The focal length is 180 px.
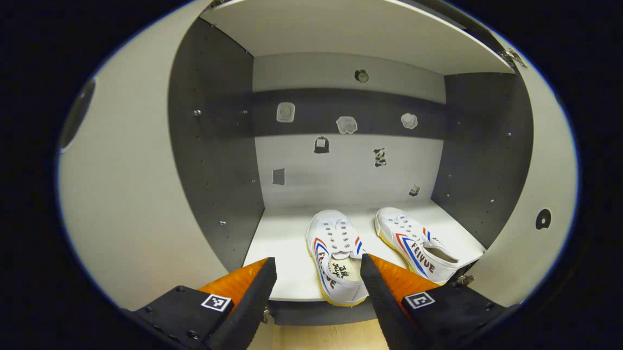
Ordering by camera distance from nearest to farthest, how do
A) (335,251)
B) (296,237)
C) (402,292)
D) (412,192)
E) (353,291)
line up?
(402,292) < (353,291) < (335,251) < (296,237) < (412,192)

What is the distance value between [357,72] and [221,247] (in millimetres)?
461

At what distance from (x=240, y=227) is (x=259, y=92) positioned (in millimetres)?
320

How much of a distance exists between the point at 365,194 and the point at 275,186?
0.773 feet

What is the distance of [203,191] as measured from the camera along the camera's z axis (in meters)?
0.172

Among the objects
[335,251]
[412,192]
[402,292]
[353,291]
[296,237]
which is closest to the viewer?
[402,292]

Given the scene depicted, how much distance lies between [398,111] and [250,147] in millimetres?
357

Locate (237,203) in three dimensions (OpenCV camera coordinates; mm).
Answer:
(-125, 54, 270)

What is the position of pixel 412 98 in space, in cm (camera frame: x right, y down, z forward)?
(25.3, -22.5, 34.4)

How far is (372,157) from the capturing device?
40.5cm

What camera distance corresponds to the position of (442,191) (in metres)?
0.398

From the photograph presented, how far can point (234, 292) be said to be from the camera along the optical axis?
0.076 m

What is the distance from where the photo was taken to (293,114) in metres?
0.362

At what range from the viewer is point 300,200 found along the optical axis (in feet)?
1.454

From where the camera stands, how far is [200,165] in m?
0.168

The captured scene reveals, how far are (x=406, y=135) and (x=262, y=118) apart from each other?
35.1 centimetres

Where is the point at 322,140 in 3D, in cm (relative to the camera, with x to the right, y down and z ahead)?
(2.5, -9.1, 38.6)

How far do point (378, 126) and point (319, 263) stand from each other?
1.144 feet

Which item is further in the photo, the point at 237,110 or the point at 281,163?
the point at 281,163

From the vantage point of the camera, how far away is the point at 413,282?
0.263 ft

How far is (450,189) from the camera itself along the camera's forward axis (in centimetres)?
36.0

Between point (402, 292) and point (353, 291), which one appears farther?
point (353, 291)

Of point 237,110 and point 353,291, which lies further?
point 237,110
